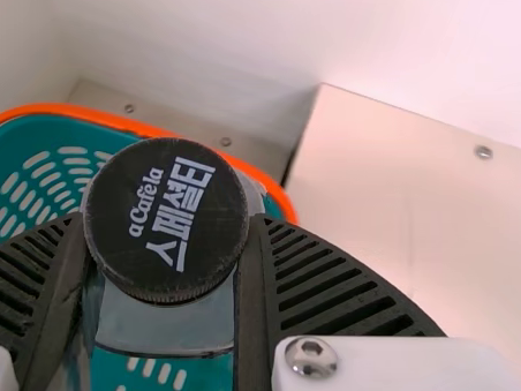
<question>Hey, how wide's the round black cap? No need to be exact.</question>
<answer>roughly 0.04 m</answer>
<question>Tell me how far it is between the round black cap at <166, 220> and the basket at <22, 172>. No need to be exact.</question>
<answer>roughly 0.34 m</answer>
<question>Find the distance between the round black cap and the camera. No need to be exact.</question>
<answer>roughly 0.11 m</answer>
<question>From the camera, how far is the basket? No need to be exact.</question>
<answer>roughly 0.41 m</answer>
